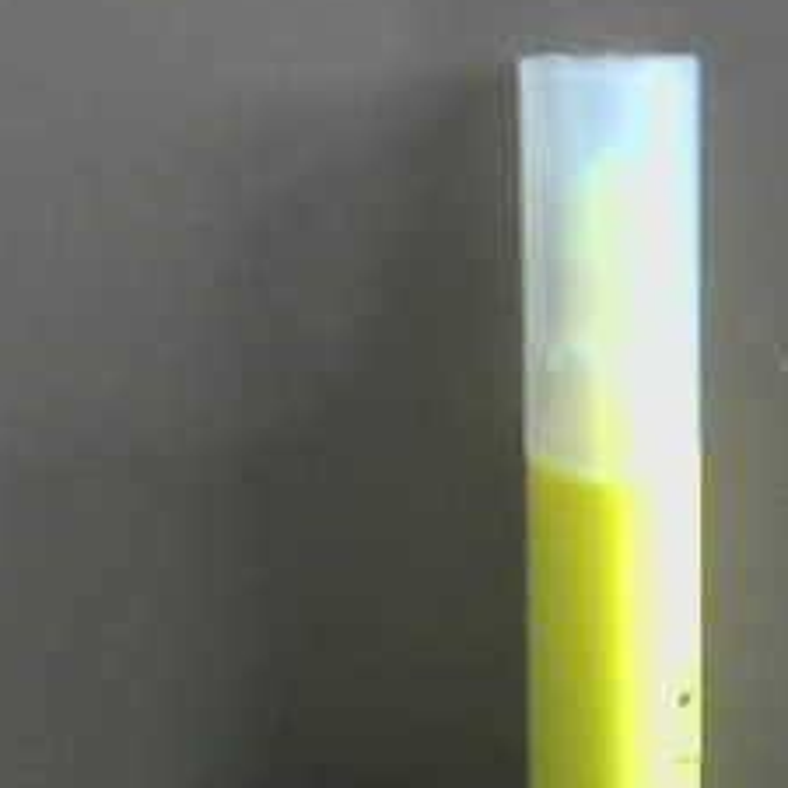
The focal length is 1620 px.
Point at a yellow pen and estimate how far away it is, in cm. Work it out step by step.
Location: (611, 120)
Opposite edges: (530, 534), (698, 534)
Span in pixels = 698 - 530 = 168 px
True span: about 1.4 cm
Depth = focal length * true span / span in pixels = 1620 * 1.4 / 168 = 13.5 cm
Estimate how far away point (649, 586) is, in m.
0.133
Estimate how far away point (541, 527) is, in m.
0.136
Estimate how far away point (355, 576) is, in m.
0.151
